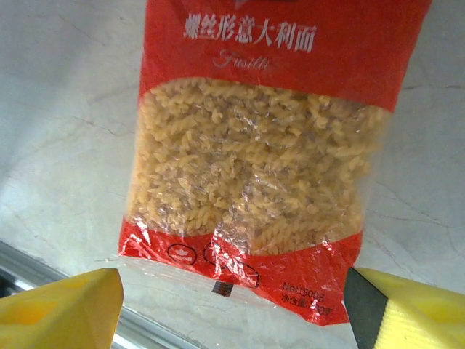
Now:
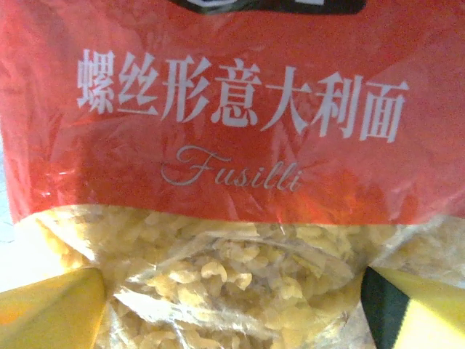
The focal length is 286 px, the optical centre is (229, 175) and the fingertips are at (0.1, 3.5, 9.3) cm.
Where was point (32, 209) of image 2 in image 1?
[155, 83]
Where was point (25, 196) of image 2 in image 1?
[153, 78]
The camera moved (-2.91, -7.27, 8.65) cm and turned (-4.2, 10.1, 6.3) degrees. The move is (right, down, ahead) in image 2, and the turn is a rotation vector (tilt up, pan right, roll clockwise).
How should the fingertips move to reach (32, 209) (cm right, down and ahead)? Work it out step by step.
In image 1: (155, 83)
Lens distortion: small
Corrected for the turn = (155, 83) rotated by (4.2, -10.1, -6.3) degrees = (83, 64)
Disparity in y = 64 - 209 = -145 px
Pixels from centre = 64 - 175 = -111 px
Depth = (focal length · move down - pixels from centre · move ahead) / disparity = (286 · (-7.27) - (-111) · 8.65) / (-145) = (-2079.22 - (-960.15)) / (-145) = -1119.07 / (-145) = 7.7 cm
Right of the camera = (x - centre x) · depth / focal length = (32 - 229) · 7.7 / 286 = -5.3 cm
Down from the camera = (y - centre y) · depth / focal length = (209 - 175) · 7.7 / 286 = 0.9 cm
From the fingertips = (right, down, depth) - fingertips = (-5.3, 0.9, 7.7) - (0.1, 3.5, 9.3) = (-5.4, -2.6, -1.6) cm
Between the fingers? no
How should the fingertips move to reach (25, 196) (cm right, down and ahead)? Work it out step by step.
In image 1: (153, 78)
Lens distortion: small
Corrected for the turn = (153, 78) rotated by (4.2, -10.1, -6.3) degrees = (80, 59)
Disparity in y = 59 - 196 = -137 px
Pixels from centre = 59 - 175 = -116 px
Depth = (focal length · move down - pixels from centre · move ahead) / disparity = (286 · (-7.27) - (-116) · 8.65) / (-137) = (-2079.22 - (-1003.4)) / (-137) = -1075.82 / (-137) = 7.9 cm
Right of the camera = (x - centre x) · depth / focal length = (25 - 229) · 7.9 / 286 = -5.6 cm
Down from the camera = (y - centre y) · depth / focal length = (196 - 175) · 7.9 / 286 = 0.6 cm
From the fingertips = (right, down, depth) - fingertips = (-5.6, 0.6, 7.9) - (0.1, 3.5, 9.3) = (-5.7, -2.9, -1.4) cm
Between the fingers? no
